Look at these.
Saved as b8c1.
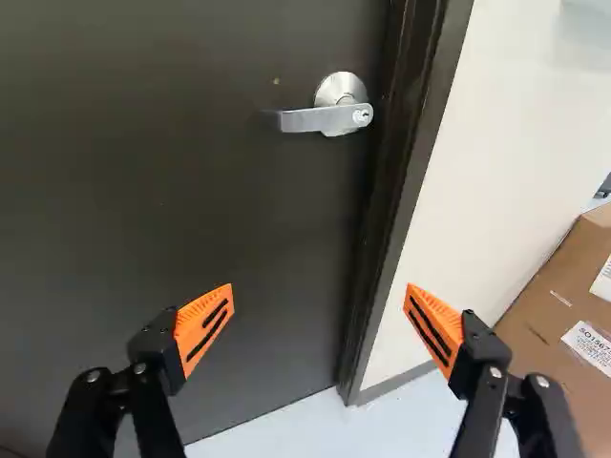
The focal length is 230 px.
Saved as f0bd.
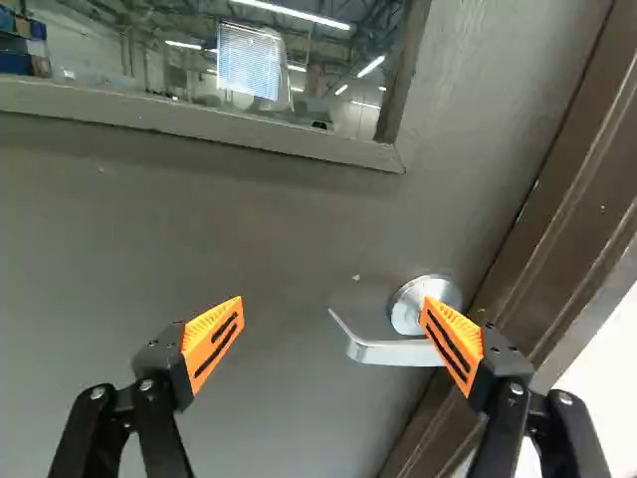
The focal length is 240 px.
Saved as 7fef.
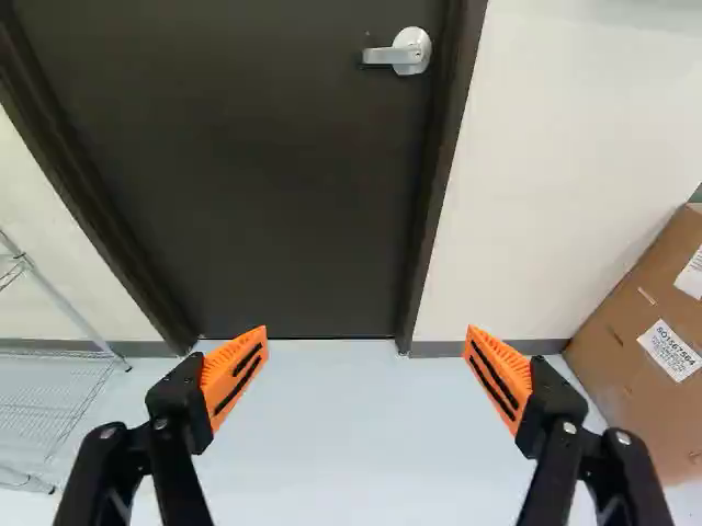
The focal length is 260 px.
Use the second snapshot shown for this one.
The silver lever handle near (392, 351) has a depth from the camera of 211 millimeters.
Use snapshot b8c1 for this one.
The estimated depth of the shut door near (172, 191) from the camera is 312 millimeters.
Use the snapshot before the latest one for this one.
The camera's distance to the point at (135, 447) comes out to 311 millimeters.
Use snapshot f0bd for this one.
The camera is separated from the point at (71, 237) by 195 millimeters.
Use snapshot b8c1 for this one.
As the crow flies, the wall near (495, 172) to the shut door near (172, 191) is 537 millimeters.
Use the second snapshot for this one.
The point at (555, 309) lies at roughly 208 millimeters from the camera.
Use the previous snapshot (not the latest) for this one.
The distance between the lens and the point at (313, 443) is 361 millimeters.
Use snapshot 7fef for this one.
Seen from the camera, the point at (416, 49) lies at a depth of 481 millimeters.
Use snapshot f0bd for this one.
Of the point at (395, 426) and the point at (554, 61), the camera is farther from the point at (395, 426).
